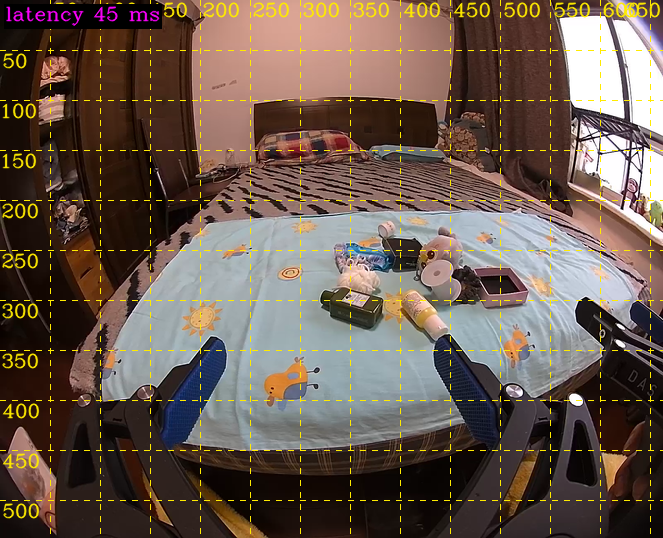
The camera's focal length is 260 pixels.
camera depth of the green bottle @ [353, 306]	31.8 cm
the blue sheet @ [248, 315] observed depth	34.4 cm
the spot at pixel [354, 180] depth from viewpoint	107.8 cm
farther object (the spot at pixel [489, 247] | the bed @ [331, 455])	The spot at pixel [489, 247]
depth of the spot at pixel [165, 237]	138.1 cm
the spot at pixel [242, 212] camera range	76.1 cm
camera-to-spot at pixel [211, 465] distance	22.3 cm
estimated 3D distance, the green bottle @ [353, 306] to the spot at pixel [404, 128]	194.8 cm
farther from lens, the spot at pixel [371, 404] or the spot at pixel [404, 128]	The spot at pixel [404, 128]
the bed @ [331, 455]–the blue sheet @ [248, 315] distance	21.6 cm
